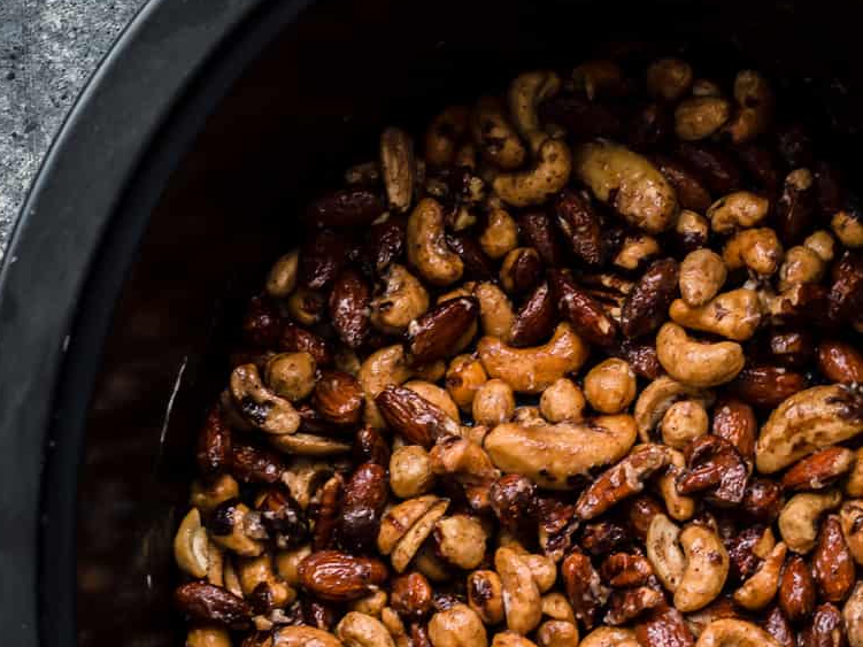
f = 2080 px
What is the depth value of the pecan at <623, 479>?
55 centimetres
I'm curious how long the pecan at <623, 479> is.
3 centimetres
